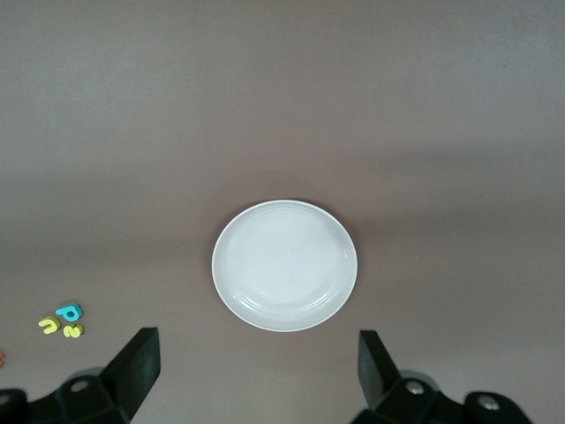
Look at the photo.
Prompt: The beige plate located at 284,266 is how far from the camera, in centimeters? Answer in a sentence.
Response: The camera sees the beige plate located at 284,266 at a depth of 48.7 centimeters.

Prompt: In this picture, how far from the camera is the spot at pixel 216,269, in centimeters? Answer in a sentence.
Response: The z-distance from the camera to the spot at pixel 216,269 is 47.0 centimeters.

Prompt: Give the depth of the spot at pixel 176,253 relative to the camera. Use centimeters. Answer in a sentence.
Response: Measured from the camera, the spot at pixel 176,253 is 48.6 centimeters away.

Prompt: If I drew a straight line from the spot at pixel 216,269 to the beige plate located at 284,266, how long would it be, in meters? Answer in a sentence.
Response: As the crow flies, the spot at pixel 216,269 to the beige plate located at 284,266 is 0.095 meters.

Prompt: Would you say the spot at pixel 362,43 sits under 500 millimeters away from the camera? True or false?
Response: True

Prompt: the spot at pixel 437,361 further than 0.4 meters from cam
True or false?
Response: True

